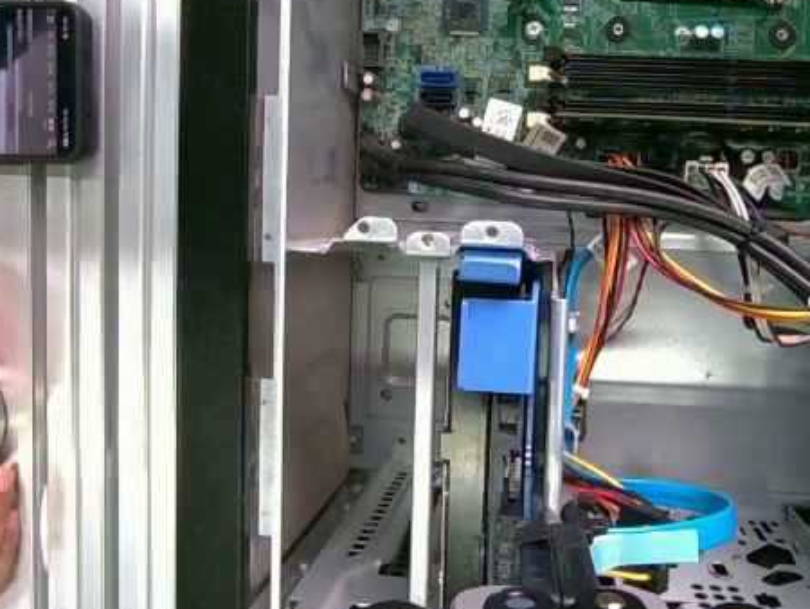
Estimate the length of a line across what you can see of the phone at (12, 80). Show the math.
Actual size ≈ 7.8 cm
Endpoints: (12, 2), (12, 161)
Apparent size = 161 − 2 = 159 px
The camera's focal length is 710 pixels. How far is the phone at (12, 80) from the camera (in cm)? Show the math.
Depth = focal length × actual size / apparent size = 710 × 7.8 / 159 = 34.8 cm
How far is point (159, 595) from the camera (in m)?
0.378
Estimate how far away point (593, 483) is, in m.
0.244
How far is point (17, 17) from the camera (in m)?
0.348
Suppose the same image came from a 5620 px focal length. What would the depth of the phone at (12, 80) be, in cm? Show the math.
Depth = focal length × actual size / apparent size = 5620 × 7.8 / 159 = 275.7 cm
